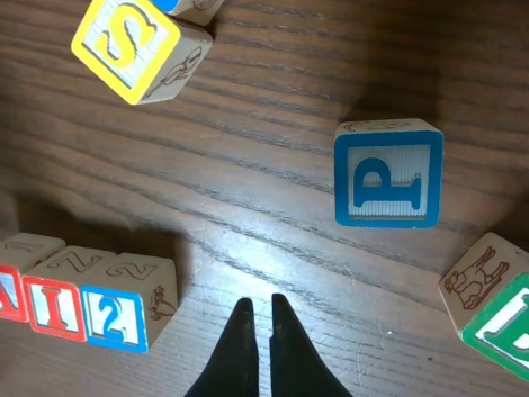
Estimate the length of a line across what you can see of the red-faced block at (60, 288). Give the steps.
Actual span ≈ 4.0 cm
Edges: (46, 333), (75, 247)
Span in the image = √((75 − 46)² + (333 − 247)²) = 91 px
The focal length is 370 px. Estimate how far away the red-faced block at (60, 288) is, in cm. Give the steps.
Depth = focal length × actual span / span in the image = 370 × 4.0 / 91 = 16.3 cm
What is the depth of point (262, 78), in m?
0.136
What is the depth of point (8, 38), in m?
0.158
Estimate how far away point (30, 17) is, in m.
0.152
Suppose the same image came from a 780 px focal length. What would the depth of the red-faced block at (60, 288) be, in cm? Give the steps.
Depth = focal length × actual span / span in the image = 780 × 4.0 / 91 = 34.3 cm
